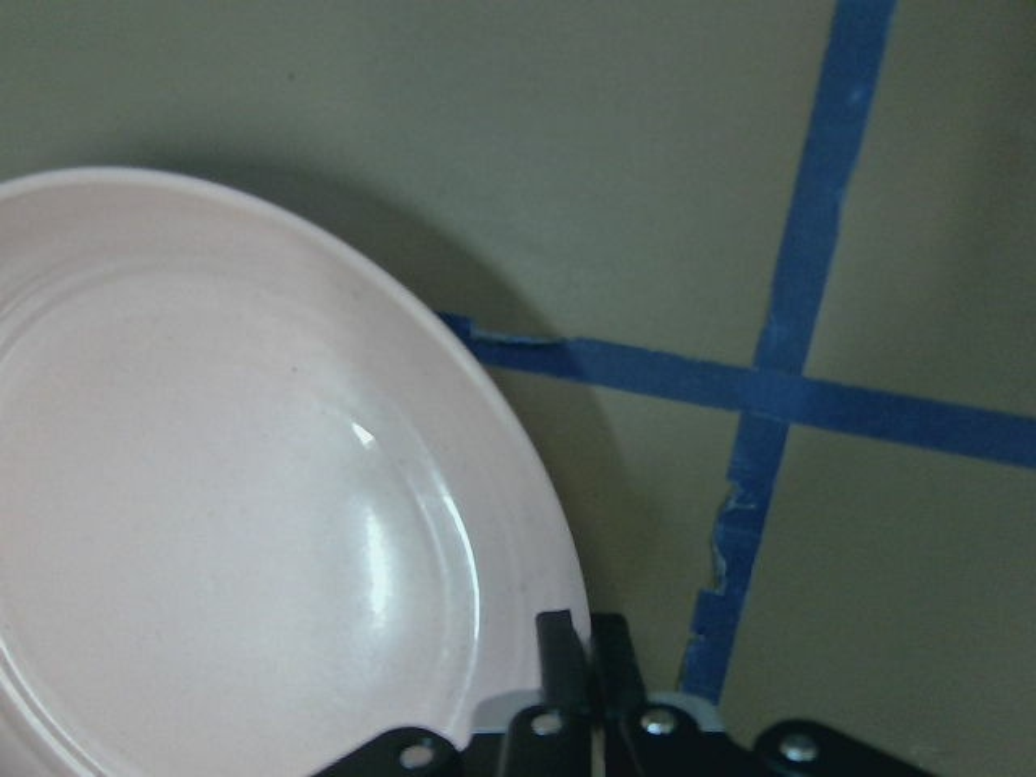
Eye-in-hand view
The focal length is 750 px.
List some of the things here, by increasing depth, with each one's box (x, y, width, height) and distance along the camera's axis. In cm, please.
blue tape: [681, 0, 214, 703], 13.7 cm
blue tape: [440, 314, 596, 204], 15.4 cm

